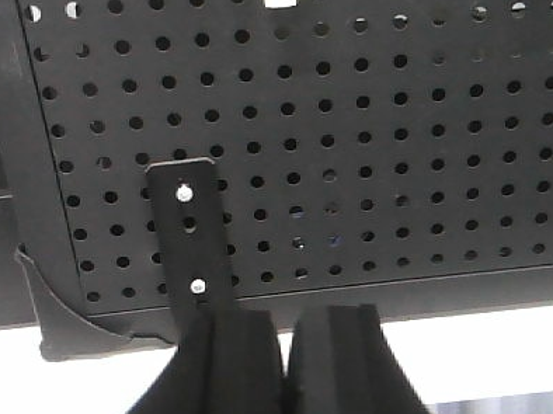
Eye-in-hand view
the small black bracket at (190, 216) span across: 3.0 centimeters
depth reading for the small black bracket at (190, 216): 30.8 centimeters
